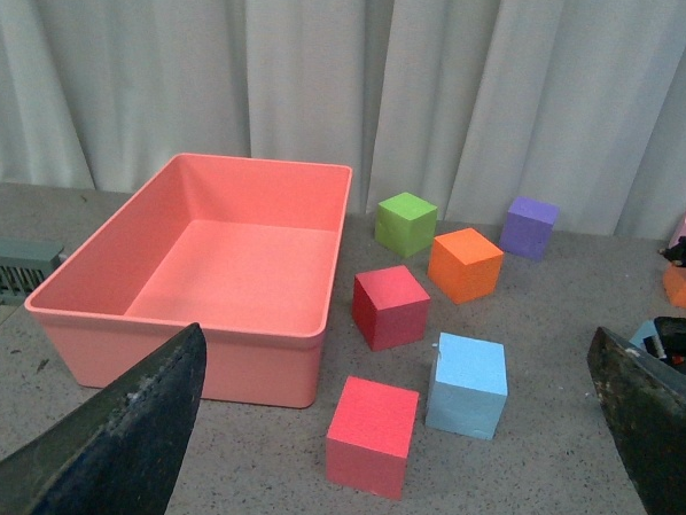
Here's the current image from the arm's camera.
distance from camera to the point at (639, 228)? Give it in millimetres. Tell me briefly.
Approximately 719 mm.

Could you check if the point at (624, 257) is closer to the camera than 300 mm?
No

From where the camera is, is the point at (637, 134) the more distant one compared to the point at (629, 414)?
Yes

